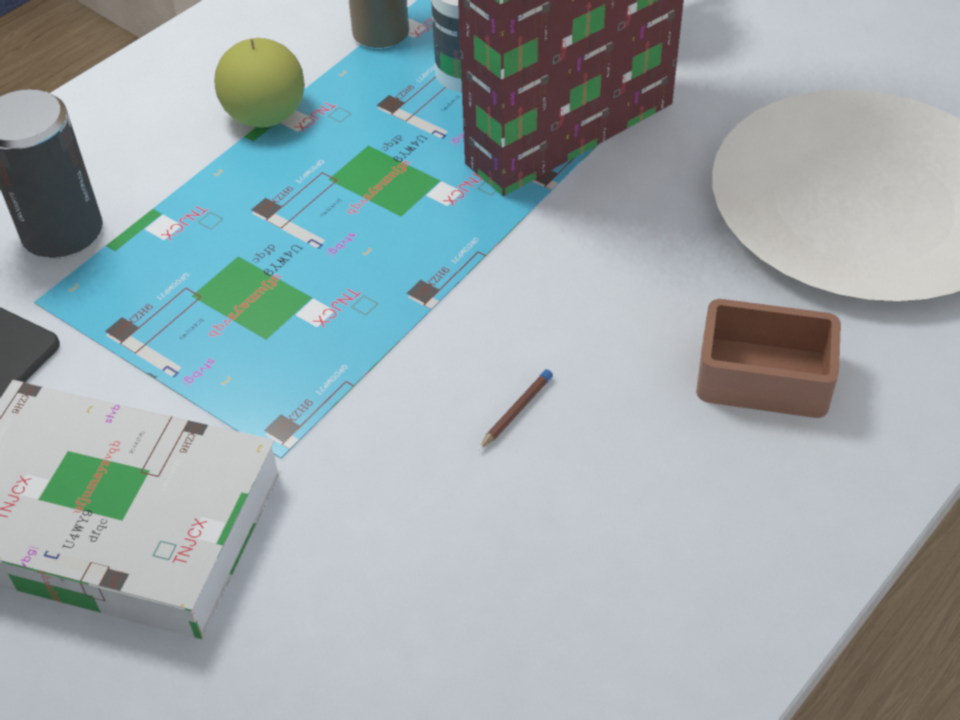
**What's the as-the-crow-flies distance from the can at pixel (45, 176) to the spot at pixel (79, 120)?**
7.6 inches.

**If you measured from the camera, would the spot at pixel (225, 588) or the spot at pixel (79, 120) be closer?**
The spot at pixel (225, 588).

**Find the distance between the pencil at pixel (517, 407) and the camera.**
37.4 inches.

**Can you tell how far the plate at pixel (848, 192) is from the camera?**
42.9 inches.

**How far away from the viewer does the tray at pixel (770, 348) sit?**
38.8 inches.

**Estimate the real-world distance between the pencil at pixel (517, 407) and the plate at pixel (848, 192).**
13.8 inches.

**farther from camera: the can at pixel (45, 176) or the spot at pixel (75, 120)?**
The spot at pixel (75, 120).

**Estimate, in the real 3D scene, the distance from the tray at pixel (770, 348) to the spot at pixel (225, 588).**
16.8 inches.

